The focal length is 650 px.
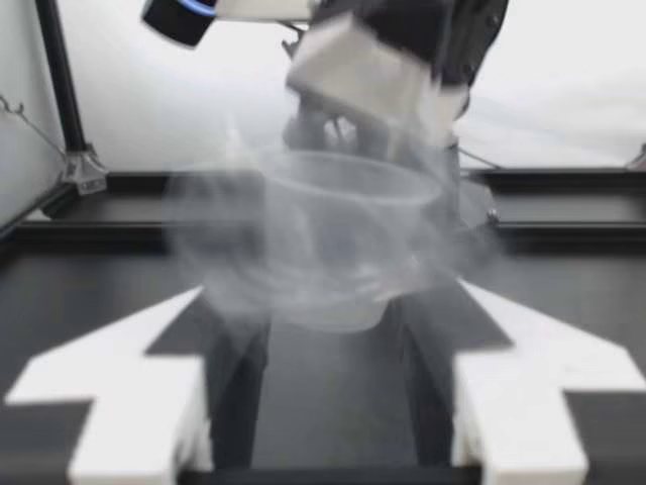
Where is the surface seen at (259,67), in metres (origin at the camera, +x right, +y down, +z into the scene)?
(-0.120, -0.248, 0.927)

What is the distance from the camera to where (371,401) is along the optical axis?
1.413 ft

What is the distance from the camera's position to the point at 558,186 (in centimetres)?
76.8

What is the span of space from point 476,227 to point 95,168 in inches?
20.46

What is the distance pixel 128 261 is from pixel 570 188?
19.88 inches

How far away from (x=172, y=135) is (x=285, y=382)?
600 millimetres

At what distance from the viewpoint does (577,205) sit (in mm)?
714

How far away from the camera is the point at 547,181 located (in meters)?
0.777

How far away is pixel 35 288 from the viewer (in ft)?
1.981

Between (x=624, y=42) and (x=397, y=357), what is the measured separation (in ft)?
1.840

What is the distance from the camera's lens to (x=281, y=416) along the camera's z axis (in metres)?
0.422

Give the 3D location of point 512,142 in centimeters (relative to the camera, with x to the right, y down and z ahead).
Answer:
(23.9, -13.6, 91.0)

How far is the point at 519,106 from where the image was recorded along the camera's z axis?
88.7cm

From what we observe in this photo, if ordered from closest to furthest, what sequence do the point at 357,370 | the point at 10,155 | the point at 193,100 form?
1. the point at 357,370
2. the point at 10,155
3. the point at 193,100

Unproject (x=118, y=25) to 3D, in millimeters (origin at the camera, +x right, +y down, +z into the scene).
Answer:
(-308, -293, 882)

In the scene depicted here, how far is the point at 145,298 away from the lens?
0.575 meters

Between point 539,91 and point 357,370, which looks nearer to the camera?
point 357,370

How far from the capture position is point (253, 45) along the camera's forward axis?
0.914m

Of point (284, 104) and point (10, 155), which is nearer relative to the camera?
point (10, 155)

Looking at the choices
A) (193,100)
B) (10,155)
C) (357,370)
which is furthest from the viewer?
(193,100)

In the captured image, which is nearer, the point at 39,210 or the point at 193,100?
the point at 39,210

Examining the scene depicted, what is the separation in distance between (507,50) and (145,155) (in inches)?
21.24

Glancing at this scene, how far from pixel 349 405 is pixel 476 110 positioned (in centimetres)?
59.7
